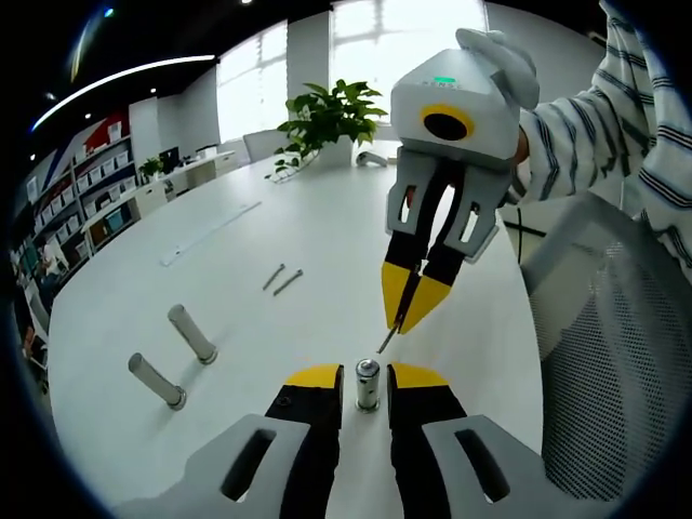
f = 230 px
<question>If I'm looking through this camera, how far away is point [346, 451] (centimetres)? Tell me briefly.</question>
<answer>The camera is separated from point [346, 451] by 12.4 centimetres.</answer>
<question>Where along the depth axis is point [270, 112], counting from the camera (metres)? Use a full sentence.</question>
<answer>Relative to the camera, point [270, 112] sits at a depth of 2.652 metres.</answer>
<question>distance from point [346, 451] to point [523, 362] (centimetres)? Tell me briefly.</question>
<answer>Going straight from point [346, 451] to point [523, 362] covers 18.1 centimetres.</answer>
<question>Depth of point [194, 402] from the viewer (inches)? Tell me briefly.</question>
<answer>In camera coordinates, point [194, 402] has a depth of 5.4 inches.</answer>
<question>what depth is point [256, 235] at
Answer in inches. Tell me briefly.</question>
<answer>Point [256, 235] appears at a camera distance of 15.2 inches.</answer>
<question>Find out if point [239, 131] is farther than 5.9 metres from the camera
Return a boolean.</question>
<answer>False</answer>
